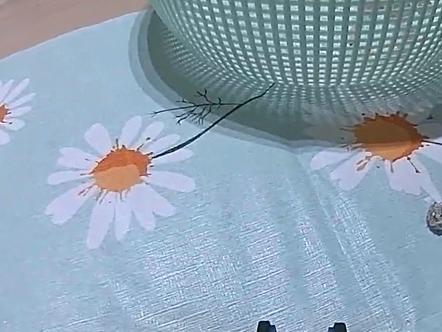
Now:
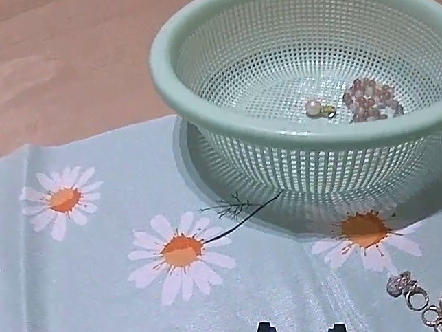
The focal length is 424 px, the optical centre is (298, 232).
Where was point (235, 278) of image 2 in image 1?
[193, 205]
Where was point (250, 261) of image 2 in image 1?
[218, 181]
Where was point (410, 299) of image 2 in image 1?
out of view
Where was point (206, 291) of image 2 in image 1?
[150, 226]
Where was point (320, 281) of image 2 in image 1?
[324, 210]
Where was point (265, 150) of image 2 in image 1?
[237, 3]
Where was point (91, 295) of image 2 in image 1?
out of view
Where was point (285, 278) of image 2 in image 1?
[269, 203]
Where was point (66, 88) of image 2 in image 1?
[20, 6]
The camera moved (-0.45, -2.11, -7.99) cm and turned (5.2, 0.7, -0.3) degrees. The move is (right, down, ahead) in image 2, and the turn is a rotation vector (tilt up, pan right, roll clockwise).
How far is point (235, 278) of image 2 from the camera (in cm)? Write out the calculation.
Match in image 1: (193, 205)
Lens distortion: small
Without the rotation = (193, 205) rotated by (-5.2, -0.7, 0.3) degrees = (188, 243)
Parallax in x = 188 - 235 = -47 px
Pixels from centre = 188 - 298 = -110 px
Depth = (focal length * move right - pixels from centre * move ahead) / parallax = (424 * (-0.45) - (-110) * (-7.99)) / (-47) = (-190.8 - 878.9) / (-47) = -1069.7 / (-47) = 22.8 cm
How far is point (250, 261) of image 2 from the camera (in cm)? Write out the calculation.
Match in image 1: (218, 181)
Lens distortion: small
Without the rotation = (218, 181) rotated by (-5.2, -0.7, 0.3) degrees = (213, 219)
Parallax in y = 219 - 261 = -42 px
Pixels from centre = 219 - 232 = -13 px
Depth = (focal length * move down - pixels from centre * move ahead) / parallax = (424 * (-2.11) - (-13) * (-7.99)) / (-42) = (-894.64 - 103.87) / (-42) = -998.51 / (-42) = 23.8 cm
